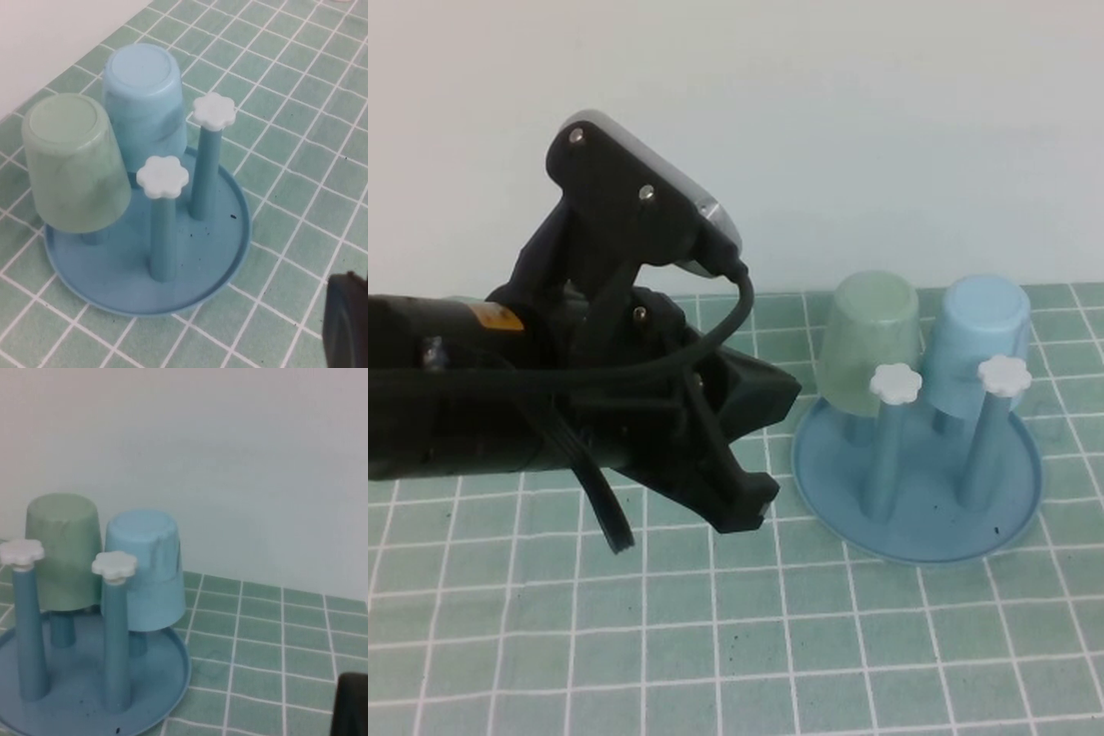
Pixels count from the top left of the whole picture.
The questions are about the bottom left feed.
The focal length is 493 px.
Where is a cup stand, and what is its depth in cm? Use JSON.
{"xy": [78, 711], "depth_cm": 33.8}
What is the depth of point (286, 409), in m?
0.409
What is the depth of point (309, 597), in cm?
47.2
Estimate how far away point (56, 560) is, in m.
0.337
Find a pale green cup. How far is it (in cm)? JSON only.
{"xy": [63, 548], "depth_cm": 33.4}
